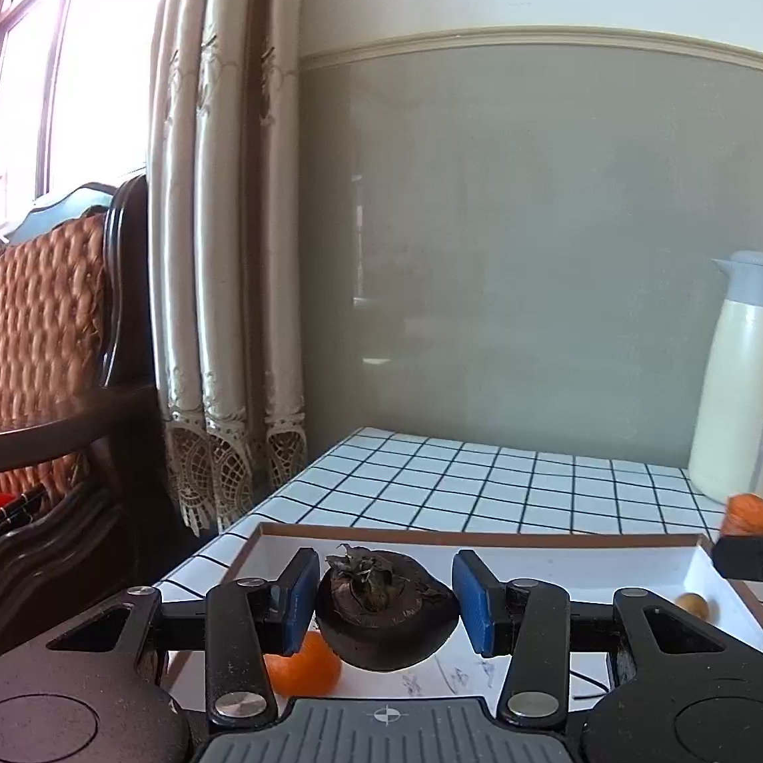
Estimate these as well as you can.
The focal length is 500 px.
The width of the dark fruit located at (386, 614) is four centimetres.
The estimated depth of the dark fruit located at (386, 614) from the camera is twelve centimetres.
